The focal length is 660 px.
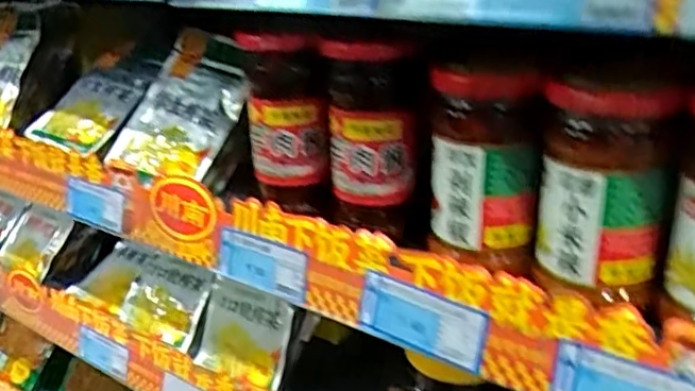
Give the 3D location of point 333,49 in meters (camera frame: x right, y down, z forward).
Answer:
(-0.009, -0.087, 0.393)

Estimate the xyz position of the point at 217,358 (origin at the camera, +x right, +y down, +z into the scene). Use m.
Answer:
(-0.119, 0.149, 0.606)

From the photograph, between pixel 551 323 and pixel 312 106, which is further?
pixel 312 106

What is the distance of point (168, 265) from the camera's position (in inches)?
26.61

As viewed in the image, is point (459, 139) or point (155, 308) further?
point (155, 308)

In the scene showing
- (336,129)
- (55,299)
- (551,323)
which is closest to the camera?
(551,323)

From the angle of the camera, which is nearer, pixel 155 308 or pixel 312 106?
pixel 312 106

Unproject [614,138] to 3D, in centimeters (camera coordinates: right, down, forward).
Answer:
(12.6, -2.7, 31.2)

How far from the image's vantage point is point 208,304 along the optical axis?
2.051 ft

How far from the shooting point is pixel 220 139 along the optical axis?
1.799ft

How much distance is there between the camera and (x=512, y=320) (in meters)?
0.37

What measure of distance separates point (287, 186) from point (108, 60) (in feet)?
1.07

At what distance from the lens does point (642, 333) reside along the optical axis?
32.8cm

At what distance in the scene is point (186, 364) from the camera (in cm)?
60.6

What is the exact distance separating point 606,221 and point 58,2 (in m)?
0.65

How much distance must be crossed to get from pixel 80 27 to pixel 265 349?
409mm

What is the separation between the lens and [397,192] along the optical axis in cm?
42.2

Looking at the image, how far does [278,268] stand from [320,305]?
0.139 ft

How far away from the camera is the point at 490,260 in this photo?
14.85 inches

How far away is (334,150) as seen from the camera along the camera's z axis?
0.43 m

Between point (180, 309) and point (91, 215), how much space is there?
0.13 meters

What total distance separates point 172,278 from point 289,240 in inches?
9.94

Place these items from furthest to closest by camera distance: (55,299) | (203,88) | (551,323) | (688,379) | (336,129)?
(55,299), (203,88), (336,129), (551,323), (688,379)
